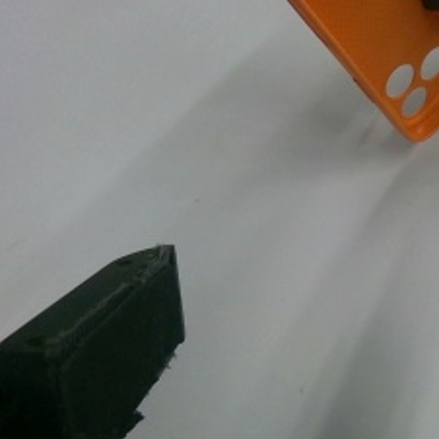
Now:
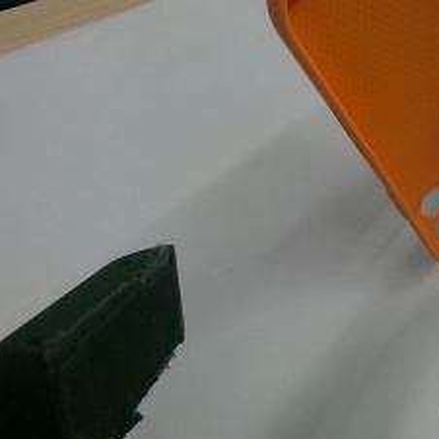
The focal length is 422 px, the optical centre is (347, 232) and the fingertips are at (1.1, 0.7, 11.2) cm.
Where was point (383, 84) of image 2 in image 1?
out of view
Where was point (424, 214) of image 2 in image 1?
[390, 96]
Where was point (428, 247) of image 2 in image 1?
[398, 128]
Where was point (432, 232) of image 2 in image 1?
[399, 112]
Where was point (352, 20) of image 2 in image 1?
out of view
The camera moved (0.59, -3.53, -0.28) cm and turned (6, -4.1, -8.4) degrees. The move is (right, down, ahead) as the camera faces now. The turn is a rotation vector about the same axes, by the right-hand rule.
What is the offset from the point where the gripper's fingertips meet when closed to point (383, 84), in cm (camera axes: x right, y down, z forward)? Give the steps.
Same point in image 1: out of view, so can't triangulate
Depth ≈ 13.7 cm
Right of the camera = (x − centre x) × depth / focal length = (383 − 347) × 13.7 / 422 = 1.2 cm
Down from the camera = (y − centre y) × depth / focal length = (84 − 232) × 13.7 / 422 = -4.8 cm
Offset = (right, down, depth) − fingertips = (1.2, -4.8, 13.7) − (1.1, 0.7, 11.2) = (0.1, -5.5, 2.5) cm
Between the fingers? no
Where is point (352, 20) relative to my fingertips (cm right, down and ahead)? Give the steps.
Same point in image 1: out of view, so can't triangulate
Depth ≈ 12.2 cm
Right of the camera = (x − centre x) × depth / focal length = (352 − 347) × 12.2 / 422 = 0.1 cm
Down from the camera = (y − centre y) × depth / focal length = (20 − 232) × 12.2 / 422 = -6.1 cm
Offset = (right, down, depth) − fingertips = (0.1, -6.1, 12.2) − (1.1, 0.7, 11.2) = (-1.0, -6.8, 1.0) cm
Between the fingers? no
